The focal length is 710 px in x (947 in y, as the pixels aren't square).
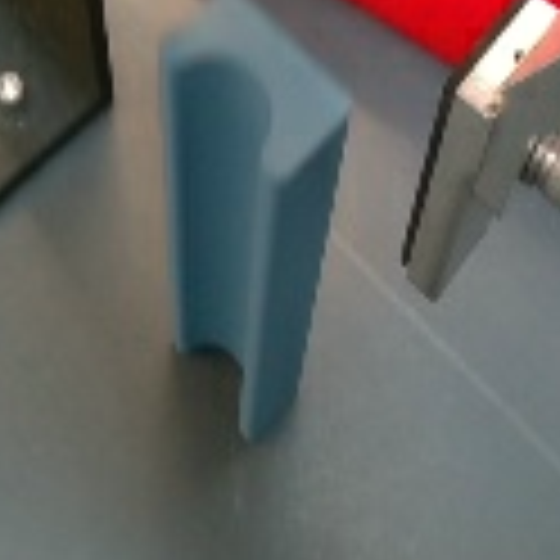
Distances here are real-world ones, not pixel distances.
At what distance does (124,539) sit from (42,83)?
134 millimetres

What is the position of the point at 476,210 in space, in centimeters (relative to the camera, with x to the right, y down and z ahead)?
(3.3, -0.9, 12.2)

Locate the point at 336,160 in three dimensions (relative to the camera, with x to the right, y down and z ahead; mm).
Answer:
(12, -20, 153)

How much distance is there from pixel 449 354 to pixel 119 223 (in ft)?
0.39

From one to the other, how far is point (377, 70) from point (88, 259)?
0.428 ft

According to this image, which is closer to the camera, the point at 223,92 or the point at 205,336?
the point at 223,92

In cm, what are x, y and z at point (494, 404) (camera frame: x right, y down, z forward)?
(6.8, 2.9, 23.3)

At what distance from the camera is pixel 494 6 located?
0.864 ft

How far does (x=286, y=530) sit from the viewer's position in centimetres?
21.1

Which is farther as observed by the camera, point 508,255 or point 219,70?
point 508,255

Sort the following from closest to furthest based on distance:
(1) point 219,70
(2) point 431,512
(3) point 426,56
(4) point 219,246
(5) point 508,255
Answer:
1. (1) point 219,70
2. (4) point 219,246
3. (2) point 431,512
4. (5) point 508,255
5. (3) point 426,56

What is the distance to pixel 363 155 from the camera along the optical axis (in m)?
0.27

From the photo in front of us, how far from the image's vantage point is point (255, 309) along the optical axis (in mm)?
169

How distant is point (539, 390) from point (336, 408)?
67mm

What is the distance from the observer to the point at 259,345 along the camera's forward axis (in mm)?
180

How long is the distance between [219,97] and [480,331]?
0.413 ft

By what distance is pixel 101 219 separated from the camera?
24.8 centimetres

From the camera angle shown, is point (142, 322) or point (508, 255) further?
point (508, 255)

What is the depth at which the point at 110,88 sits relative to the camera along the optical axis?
26.4cm

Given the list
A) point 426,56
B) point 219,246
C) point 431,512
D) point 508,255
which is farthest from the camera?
point 426,56

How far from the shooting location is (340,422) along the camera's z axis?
22.6cm

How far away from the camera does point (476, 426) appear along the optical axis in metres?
0.23

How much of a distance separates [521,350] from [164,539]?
0.410ft
